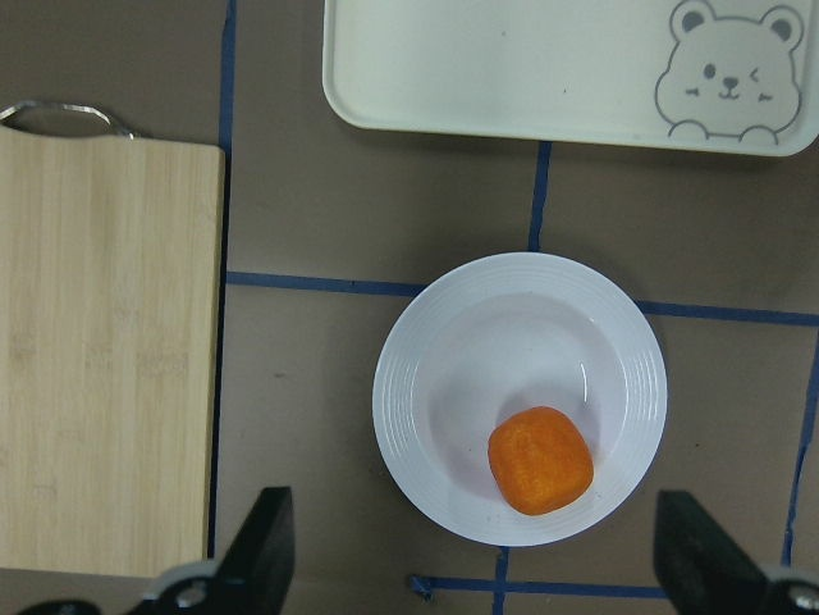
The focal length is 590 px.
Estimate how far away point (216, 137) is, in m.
0.443
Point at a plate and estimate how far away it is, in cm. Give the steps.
Location: (516, 332)
Opposite edges: (373, 399), (666, 399)
Apparent span = 666 - 373 = 293 px
Actual span ~ 22.1 cm
Depth = focal length * actual span / apparent span = 590 * 22.1 / 293 = 44.5 cm
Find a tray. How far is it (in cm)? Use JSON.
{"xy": [714, 76], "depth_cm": 45.1}
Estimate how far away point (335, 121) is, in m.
0.445
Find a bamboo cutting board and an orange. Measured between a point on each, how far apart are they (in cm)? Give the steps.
Bamboo cutting board: at (111, 218), depth ~ 43.6 cm
Orange: at (541, 467), depth ~ 41.1 cm
Difference across the image ~ 35.7 cm
Depth difference = 43.6 - 41.1 = 2.5 cm
Distance = sqrt(difference across the image**2 + depth difference**2) = sqrt(35.7**2 + 2.5**2) = 35.8 cm
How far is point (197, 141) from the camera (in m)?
0.443
